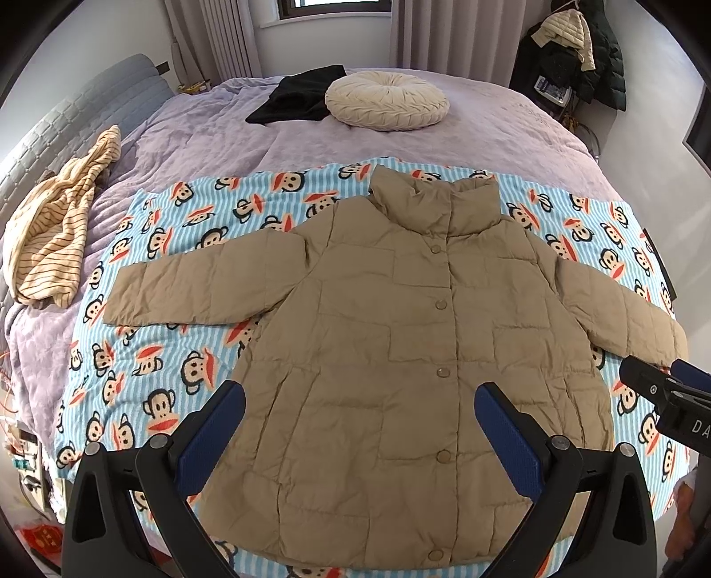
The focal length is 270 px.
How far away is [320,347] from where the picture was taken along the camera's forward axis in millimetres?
352

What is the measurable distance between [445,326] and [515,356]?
0.11 metres

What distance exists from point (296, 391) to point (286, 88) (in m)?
1.03

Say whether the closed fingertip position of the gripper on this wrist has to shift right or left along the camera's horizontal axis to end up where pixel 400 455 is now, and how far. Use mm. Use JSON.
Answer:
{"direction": "right", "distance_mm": 48}

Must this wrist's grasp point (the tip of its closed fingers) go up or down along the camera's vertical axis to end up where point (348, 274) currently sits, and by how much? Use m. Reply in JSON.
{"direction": "up", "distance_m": 0.076}

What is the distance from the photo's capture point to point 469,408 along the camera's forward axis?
291mm

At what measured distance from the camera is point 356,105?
1.950 feet

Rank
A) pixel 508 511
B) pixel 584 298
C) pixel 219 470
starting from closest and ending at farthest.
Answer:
pixel 508 511 < pixel 219 470 < pixel 584 298

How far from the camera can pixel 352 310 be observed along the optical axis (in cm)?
37.3

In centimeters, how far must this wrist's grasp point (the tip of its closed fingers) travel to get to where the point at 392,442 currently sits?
19.5

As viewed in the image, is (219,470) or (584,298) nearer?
(219,470)

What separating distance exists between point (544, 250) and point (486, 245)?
0.12 meters

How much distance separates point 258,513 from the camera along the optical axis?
0.778 ft

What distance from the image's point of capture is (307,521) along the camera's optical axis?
0.23 metres

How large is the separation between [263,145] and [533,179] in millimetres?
734

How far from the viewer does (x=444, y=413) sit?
0.955 ft

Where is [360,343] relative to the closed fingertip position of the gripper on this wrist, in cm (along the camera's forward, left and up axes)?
(22.0, -0.4, -1.8)

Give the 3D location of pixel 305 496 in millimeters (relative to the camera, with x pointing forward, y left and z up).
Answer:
(250, 59, -220)

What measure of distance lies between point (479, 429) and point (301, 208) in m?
0.48

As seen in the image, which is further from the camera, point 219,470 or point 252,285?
point 252,285

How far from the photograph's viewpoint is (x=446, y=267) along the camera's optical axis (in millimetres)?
406

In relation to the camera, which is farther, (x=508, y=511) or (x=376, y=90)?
(x=376, y=90)

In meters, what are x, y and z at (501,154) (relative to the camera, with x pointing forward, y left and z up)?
(0.589, -0.393, 0.403)

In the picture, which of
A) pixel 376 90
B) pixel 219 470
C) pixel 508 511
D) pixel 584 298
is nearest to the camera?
pixel 508 511

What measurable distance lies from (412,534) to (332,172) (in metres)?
0.63

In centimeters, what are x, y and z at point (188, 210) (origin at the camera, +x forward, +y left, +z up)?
(52.4, 39.3, 21.6)

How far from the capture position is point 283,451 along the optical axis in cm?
28.2
